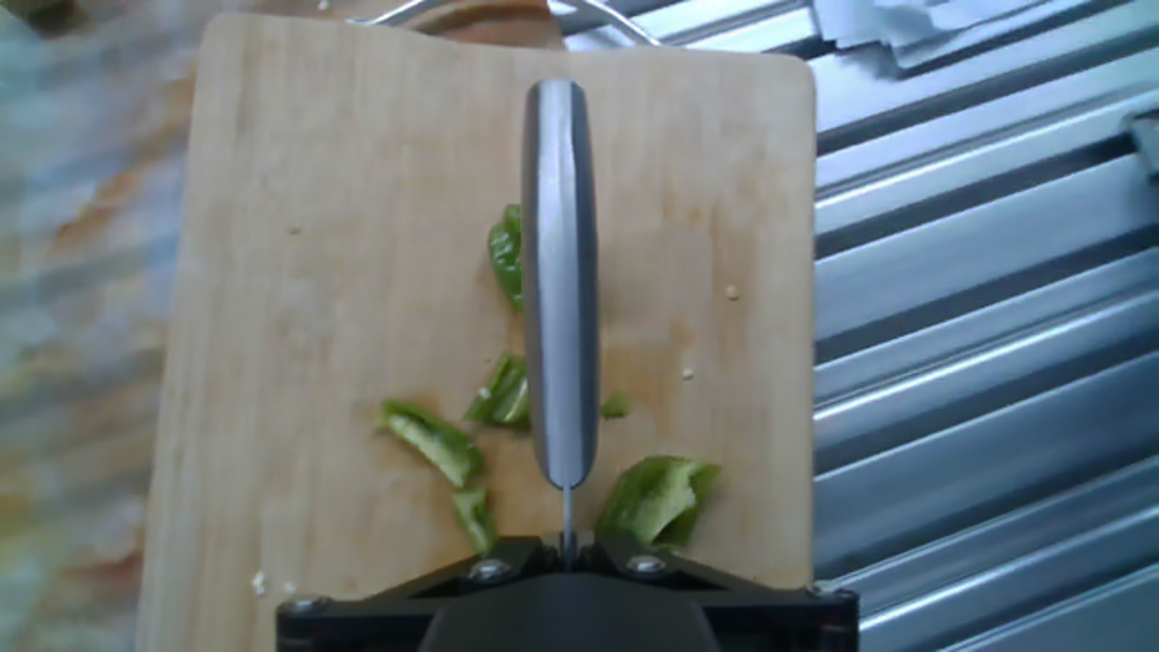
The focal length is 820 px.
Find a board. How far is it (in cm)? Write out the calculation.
Location: (339, 310)
Edge pixels: (171, 331), (811, 373)
Span in the image = sqrt((811 - 171)**2 + (373 - 331)**2) = 641 px
Actual span ~ 23.4 cm
Depth = focal length * actual span / span in the image = 820 * 23.4 / 641 = 29.9 cm
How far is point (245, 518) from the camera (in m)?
0.290
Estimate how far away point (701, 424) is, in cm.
30.2
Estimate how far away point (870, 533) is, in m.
0.320
